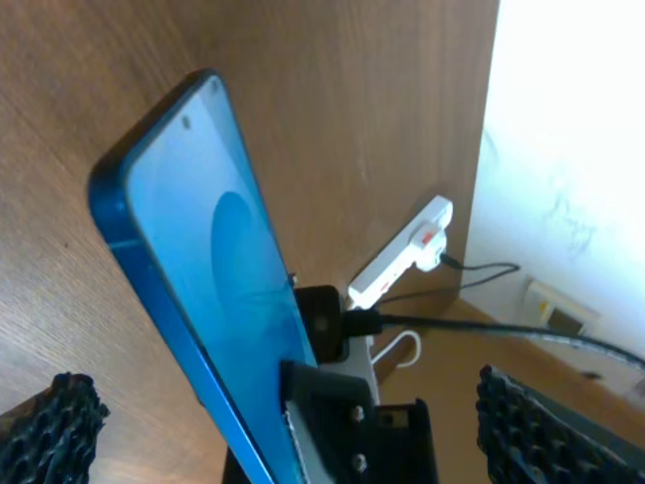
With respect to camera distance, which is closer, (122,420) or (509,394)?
(509,394)

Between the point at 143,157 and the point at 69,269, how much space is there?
0.247 meters

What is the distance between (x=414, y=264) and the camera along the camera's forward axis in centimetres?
75.7

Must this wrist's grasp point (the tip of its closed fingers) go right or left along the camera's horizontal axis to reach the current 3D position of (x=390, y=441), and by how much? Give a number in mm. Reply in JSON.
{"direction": "right", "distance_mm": 40}

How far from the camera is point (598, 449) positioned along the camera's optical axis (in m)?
0.064

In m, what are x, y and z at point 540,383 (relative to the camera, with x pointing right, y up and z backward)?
(0.459, -0.300, -0.948)

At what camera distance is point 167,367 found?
41.6cm

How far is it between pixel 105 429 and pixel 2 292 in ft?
0.659

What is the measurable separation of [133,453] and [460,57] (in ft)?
1.903

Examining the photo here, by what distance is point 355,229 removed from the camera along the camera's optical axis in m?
0.549

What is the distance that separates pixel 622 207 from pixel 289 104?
1.647 ft

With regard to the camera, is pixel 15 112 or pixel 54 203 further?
pixel 54 203

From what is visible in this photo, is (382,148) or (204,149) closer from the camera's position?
(204,149)

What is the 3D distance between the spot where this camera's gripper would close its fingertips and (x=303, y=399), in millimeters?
68

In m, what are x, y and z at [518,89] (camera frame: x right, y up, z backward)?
(0.259, 0.203, -0.597)

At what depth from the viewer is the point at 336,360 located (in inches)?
9.58

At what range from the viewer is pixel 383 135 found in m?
0.493

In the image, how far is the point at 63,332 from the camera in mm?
309

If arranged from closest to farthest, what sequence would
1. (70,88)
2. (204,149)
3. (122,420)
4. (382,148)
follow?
(204,149), (70,88), (122,420), (382,148)

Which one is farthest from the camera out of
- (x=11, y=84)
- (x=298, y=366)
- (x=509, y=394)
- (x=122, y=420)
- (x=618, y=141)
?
(x=618, y=141)

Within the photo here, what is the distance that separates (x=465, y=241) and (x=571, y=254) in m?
0.206

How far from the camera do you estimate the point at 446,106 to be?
0.566m

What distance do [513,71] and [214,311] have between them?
597mm

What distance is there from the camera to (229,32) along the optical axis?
0.292 meters

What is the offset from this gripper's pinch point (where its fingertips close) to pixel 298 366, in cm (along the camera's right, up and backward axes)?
(-0.1, -1.2, -6.8)

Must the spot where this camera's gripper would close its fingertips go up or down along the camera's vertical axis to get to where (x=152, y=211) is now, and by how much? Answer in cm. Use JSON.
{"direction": "up", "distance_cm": 4.0}

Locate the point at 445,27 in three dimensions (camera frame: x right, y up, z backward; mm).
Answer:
(131, 230, -477)
